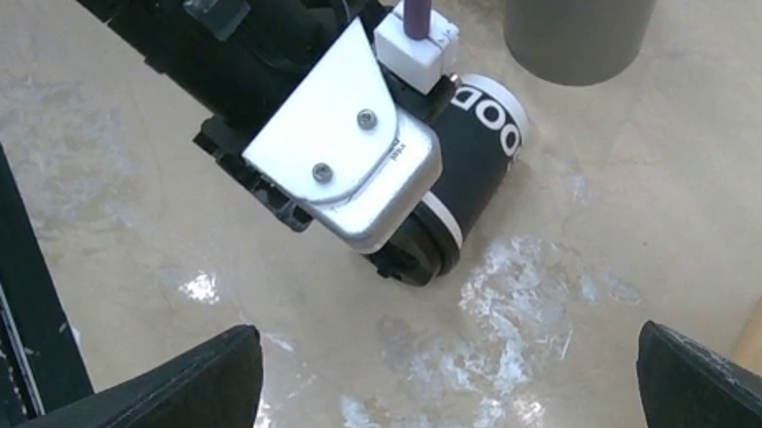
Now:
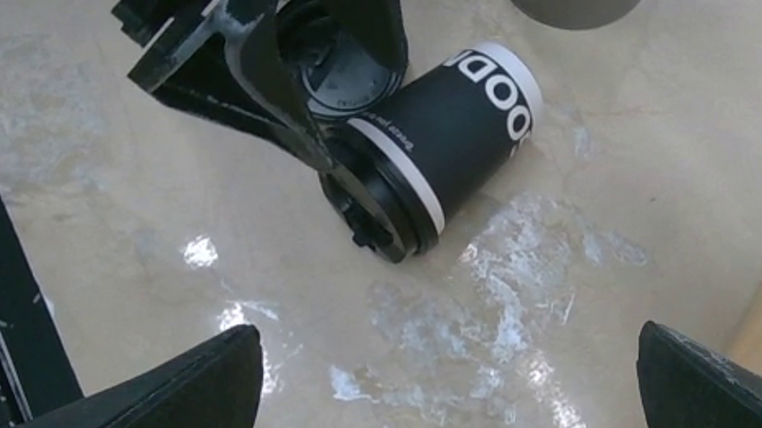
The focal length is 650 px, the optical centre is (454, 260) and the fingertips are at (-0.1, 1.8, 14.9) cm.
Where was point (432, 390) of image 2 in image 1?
[437, 420]
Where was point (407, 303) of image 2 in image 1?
[415, 337]
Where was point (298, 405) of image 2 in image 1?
out of view
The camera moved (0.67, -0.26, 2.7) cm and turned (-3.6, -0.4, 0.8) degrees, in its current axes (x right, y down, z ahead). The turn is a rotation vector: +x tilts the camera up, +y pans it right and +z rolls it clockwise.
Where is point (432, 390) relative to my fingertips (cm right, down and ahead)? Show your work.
Same point in image 1: (437, 420)
Lens distortion: small
With the camera's turn undone = (437, 420) rotated by (3.6, 0.4, -0.8) degrees = (444, 377)
Disparity in y = 377 - 390 = -13 px
Pixels from centre = 377 - 260 = 117 px
Depth = (focal length * move down - pixels from centre * move ahead) / disparity = (650 * (-0.26) - 117 * 2.7) / (-13) = (-169 - 315.9) / (-13) = -484.9 / (-13) = 37.3 cm
Right of the camera = (x - centre x) * depth / focal length = (432 - 454) * 37.3 / 650 = -1.3 cm
Down from the camera = (y - centre y) * depth / focal length = (390 - 260) * 37.3 / 650 = 7.5 cm
Offset = (right, down, depth) - fingertips = (-1.3, 7.5, 37.3) - (-0.1, 1.8, 14.9) = (-1.2, 5.7, 22.4) cm
Between the fingers? no
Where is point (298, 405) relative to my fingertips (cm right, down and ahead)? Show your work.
Same point in image 1: out of view, so can't triangulate
Estimated depth ~ 38.0 cm
Right of the camera = (x - centre x) * depth / focal length = (298 - 454) * 38.0 / 650 = -9.1 cm
Down from the camera = (y - centre y) * depth / focal length = (405 - 260) * 38.0 / 650 = 8.5 cm
Offset = (right, down, depth) - fingertips = (-9.1, 8.5, 38.0) - (-0.1, 1.8, 14.9) = (-9.0, 6.7, 23.1) cm
Between the fingers? no
